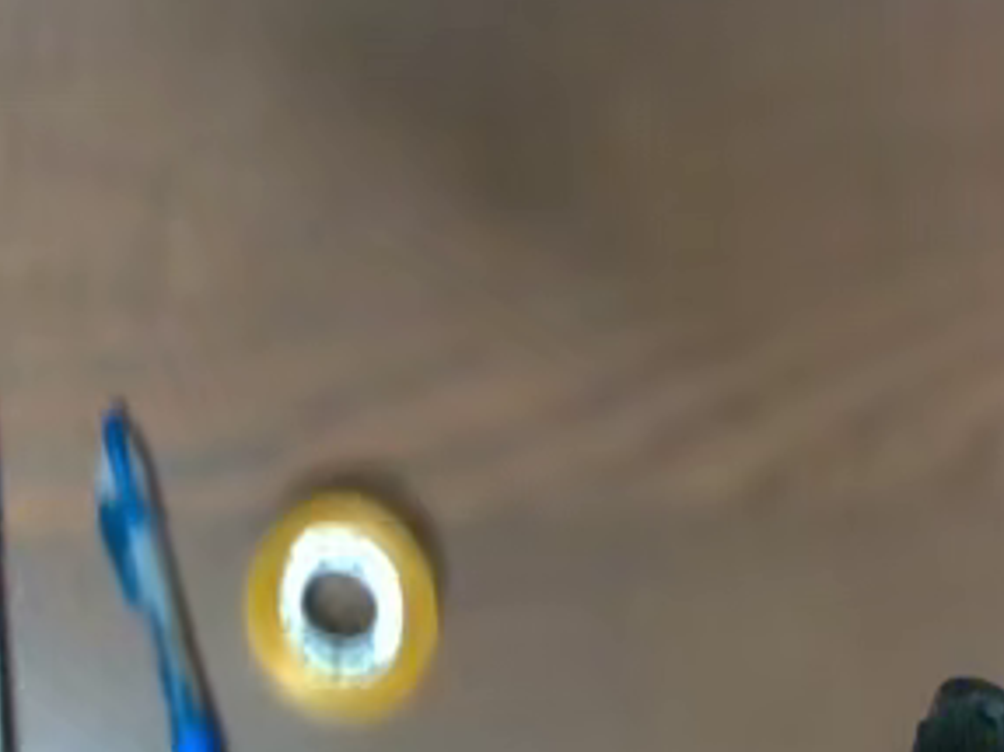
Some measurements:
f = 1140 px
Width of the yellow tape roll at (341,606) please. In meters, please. Approx. 0.053 meters.
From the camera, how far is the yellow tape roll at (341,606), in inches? Approx. 12.7 inches.
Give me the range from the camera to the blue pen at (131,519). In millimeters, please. Approx. 324 millimeters.
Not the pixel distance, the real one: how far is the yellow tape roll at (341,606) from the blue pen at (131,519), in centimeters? Approx. 6.5 centimeters.
